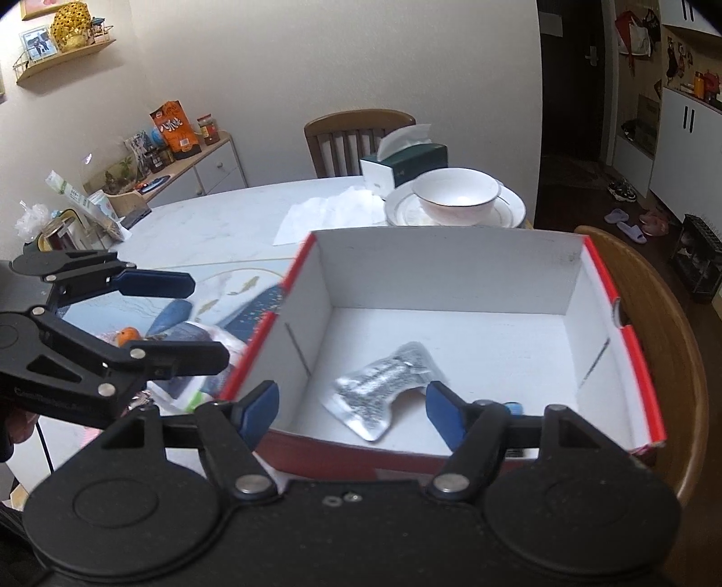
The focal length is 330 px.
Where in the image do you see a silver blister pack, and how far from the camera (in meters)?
[384, 391], 0.295 meters

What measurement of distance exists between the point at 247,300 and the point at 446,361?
0.917 feet

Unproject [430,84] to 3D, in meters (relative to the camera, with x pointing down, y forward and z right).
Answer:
(-0.831, 1.023, 0.284)

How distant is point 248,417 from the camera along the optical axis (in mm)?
99

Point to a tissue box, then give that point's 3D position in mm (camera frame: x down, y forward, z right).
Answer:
(406,165), at (-247, 540, 92)

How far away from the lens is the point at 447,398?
113 mm

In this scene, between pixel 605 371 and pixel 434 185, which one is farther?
pixel 434 185

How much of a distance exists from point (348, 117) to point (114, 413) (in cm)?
129.6

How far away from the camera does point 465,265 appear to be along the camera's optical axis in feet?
1.066

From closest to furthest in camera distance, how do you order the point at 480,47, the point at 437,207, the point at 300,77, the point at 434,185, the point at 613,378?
the point at 613,378
the point at 437,207
the point at 434,185
the point at 480,47
the point at 300,77

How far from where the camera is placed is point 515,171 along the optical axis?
3.912 ft

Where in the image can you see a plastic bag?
(194, 334)

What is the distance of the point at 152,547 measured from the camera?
0.115 feet

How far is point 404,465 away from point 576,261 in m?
0.260

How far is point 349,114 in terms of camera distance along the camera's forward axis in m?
1.130

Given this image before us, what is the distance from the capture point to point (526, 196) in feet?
4.127

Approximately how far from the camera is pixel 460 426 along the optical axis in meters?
0.098

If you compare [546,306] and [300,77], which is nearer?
[546,306]

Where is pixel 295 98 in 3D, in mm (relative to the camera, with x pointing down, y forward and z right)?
(-840, 1146, -231)

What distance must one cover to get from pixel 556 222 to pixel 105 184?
2.294 m
